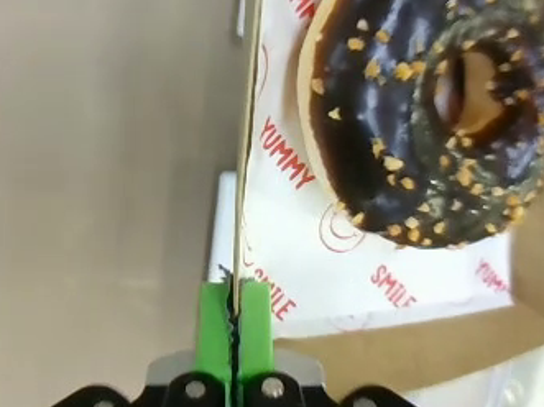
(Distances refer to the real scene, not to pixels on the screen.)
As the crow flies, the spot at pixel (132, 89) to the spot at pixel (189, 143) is 5.9 cm.
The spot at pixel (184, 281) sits 45.6 cm from the camera.
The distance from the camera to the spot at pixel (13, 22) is 37.9 cm.
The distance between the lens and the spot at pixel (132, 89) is 41.6 cm.
